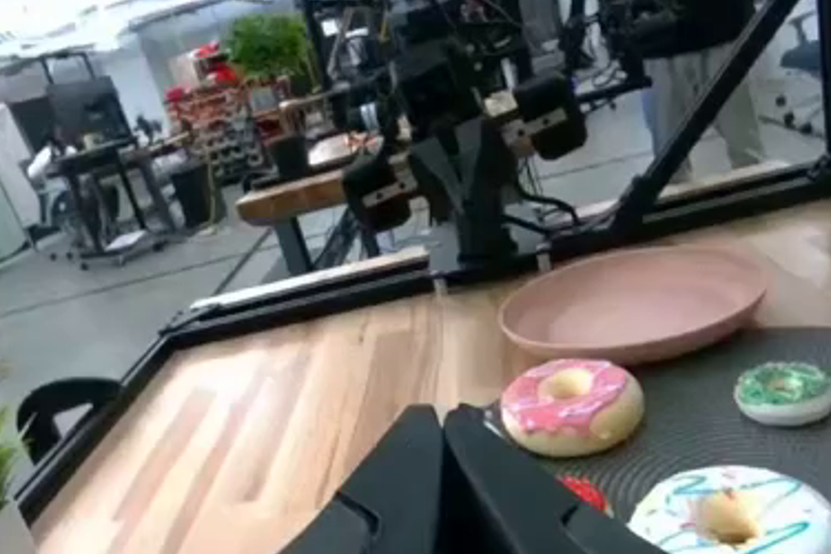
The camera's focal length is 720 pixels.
**I need the pink-frosted donut @ x=570, y=404 at the white donut @ x=754, y=528. Do I move it left or right in the picture? Format: JSON**
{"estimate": "right"}

**Measured from the camera, is the pink plate @ x=630, y=306 farther or closer than the white donut @ x=754, y=528? Format: JSON**
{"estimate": "farther"}

**If the fingers spread to 50 mm, is the pink-frosted donut @ x=570, y=404 too wide for them? Format: JSON**
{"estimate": true}

**in the picture, is the pink-frosted donut @ x=570, y=404 down or up relative to the pink plate @ x=630, y=306? Format: JSON**
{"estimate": "down"}

**From the white donut @ x=754, y=528, is the pink plate @ x=630, y=306 down or up in the frame? Format: JSON**
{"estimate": "up"}

**right or left: to end up in the horizontal centre of the frame, which way does the pink plate @ x=630, y=306 move? Format: JSON**
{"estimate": "left"}

